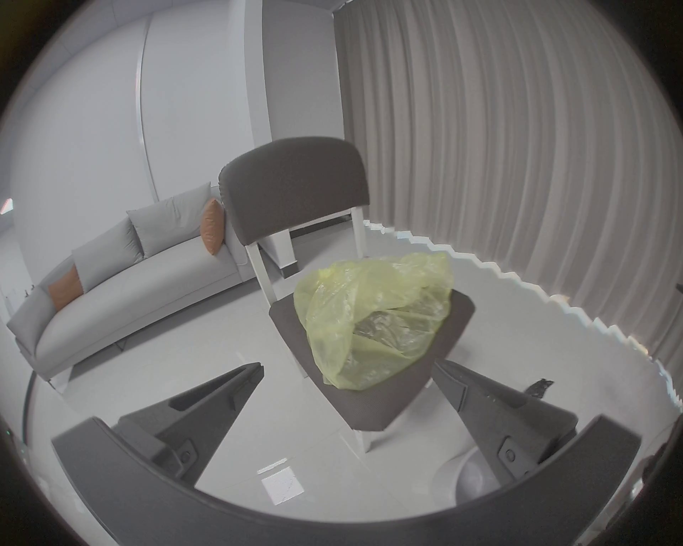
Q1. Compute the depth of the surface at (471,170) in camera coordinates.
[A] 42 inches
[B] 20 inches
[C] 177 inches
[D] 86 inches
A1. [A]

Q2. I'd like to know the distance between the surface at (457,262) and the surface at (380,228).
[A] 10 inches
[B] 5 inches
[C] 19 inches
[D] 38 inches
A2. [D]

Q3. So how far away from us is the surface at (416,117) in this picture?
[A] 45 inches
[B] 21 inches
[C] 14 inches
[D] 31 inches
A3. [A]

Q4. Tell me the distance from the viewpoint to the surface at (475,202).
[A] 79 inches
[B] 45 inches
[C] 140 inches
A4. [B]

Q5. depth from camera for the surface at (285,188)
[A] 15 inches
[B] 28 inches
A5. [A]

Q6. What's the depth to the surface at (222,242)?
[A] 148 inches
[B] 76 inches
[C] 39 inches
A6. [C]

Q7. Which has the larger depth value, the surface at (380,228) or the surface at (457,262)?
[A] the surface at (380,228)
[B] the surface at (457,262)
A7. [A]

